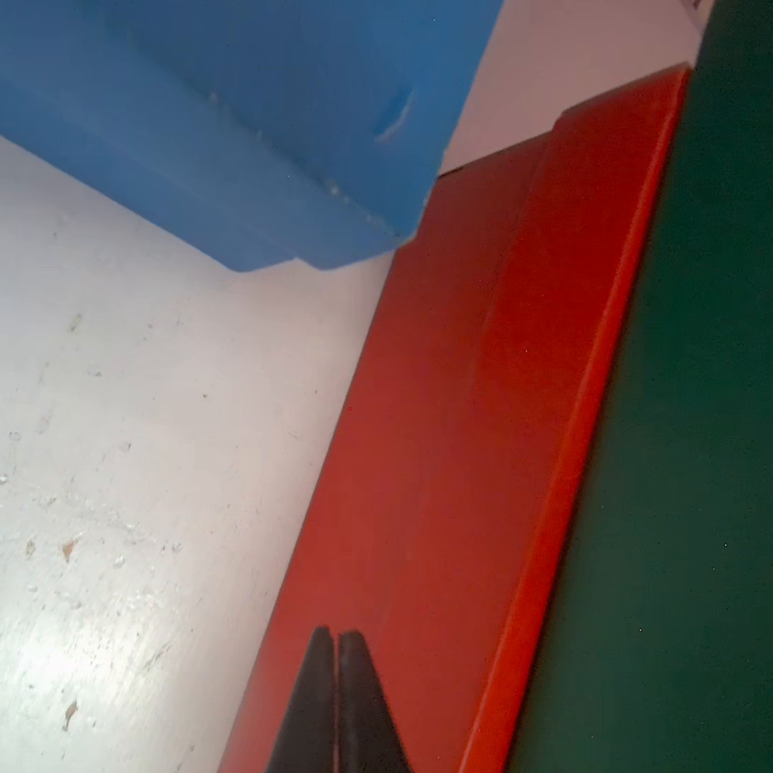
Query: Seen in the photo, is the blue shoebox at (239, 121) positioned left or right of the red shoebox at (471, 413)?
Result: left
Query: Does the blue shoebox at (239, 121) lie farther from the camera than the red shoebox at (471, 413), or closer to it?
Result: closer
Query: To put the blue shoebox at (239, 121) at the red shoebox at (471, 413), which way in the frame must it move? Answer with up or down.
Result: down
